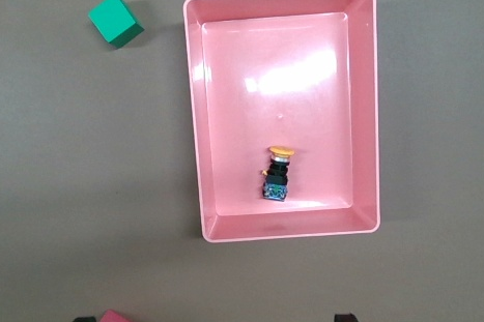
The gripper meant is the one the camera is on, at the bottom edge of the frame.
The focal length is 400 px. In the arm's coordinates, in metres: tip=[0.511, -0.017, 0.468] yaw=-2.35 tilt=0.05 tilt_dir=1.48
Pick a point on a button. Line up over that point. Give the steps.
Button: pixel (279, 175)
Going straight down, the gripper lands at: (244, 168)
Offset right in the image ≈ 0.052 m
Offset up in the image ≈ -0.007 m
Image right, in the arm's axes = (cos(yaw), sin(yaw)) = (cos(-2.35), sin(-2.35)) = (-0.703, -0.711)
Image up, in the arm's axes = (-sin(yaw), cos(yaw)) = (0.711, -0.703)
Move = offset right × image right + offset up × image up = 0.052 × (-0.703, -0.711) + (-0.007) × (0.711, -0.703) = (-0.042, -0.032) m
Target = tip + move = (0.511, -0.017) + (-0.042, -0.032) = (0.469, -0.049) m
Length of the move = √((-0.042)² + (-0.032)²) = 0.053 m
Already lined up (within 0.02 m)? 0.053 ≥ 0.02, so no
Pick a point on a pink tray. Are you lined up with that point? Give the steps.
Pink tray: pixel (199, 123)
Going straight down, the gripper lands at: (244, 168)
Offset right in the image ≈ -0.059 m
Offset up in the image ≈ 0.072 m
Image right, in the arm's axes = (cos(yaw), sin(yaw)) = (cos(-2.35), sin(-2.35)) = (-0.703, -0.711)
Image up, in the arm's axes = (-sin(yaw), cos(yaw)) = (0.711, -0.703)
Move = offset right × image right + offset up × image up = -0.059 × (-0.703, -0.711) + 0.072 × (0.711, -0.703) = (0.093, -0.009) m
Target = tip + move = (0.511, -0.017) + (0.093, -0.009) = (0.604, -0.026) m
Length of the move = √(0.093² + (-0.009)²) = 0.093 m
Lined up (within 0.02 m)? 0.093 ≥ 0.02, so no
